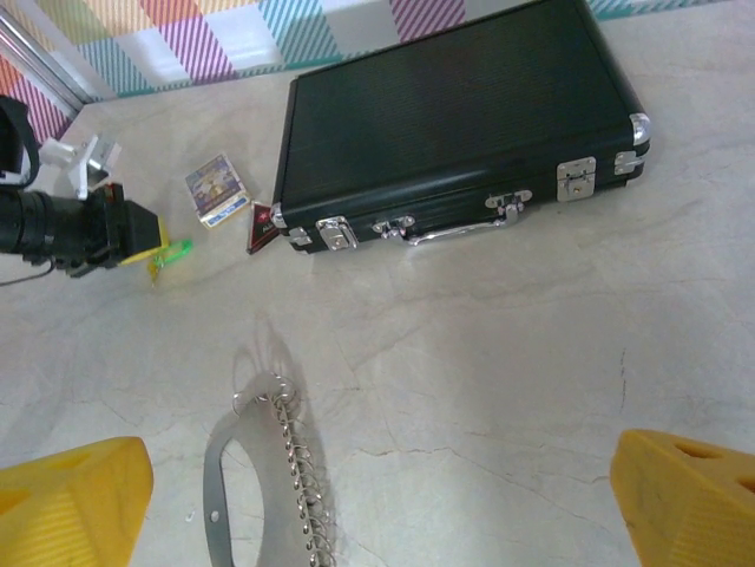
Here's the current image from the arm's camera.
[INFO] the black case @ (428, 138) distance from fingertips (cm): 33
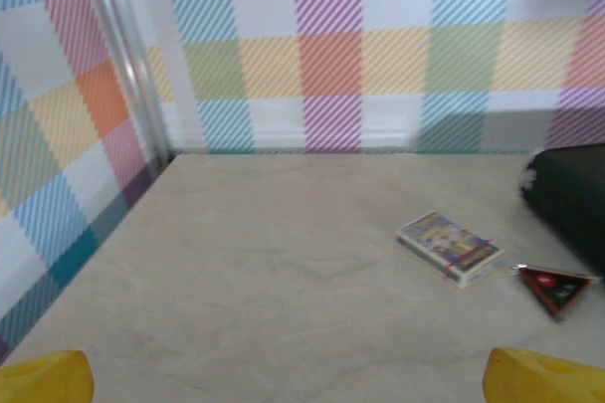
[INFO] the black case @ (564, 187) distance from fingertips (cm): 40
